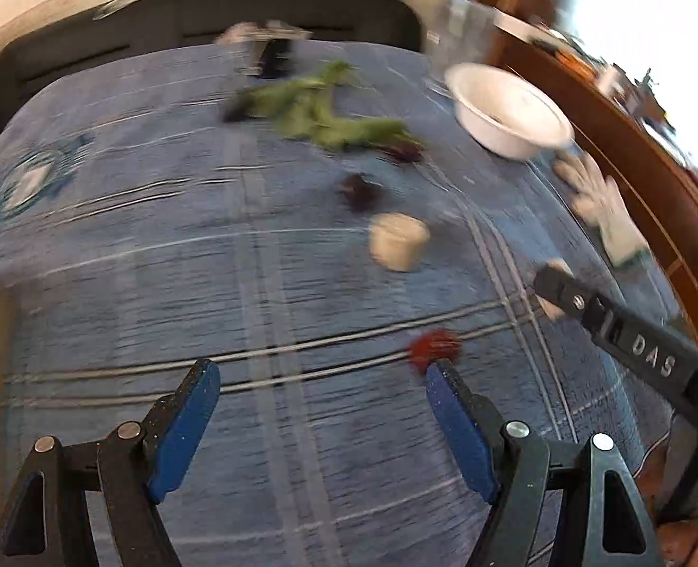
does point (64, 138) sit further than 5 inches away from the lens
yes

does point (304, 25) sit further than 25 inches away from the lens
yes

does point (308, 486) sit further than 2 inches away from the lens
yes

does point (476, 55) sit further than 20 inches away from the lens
no

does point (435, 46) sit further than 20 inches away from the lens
no

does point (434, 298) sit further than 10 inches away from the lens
no

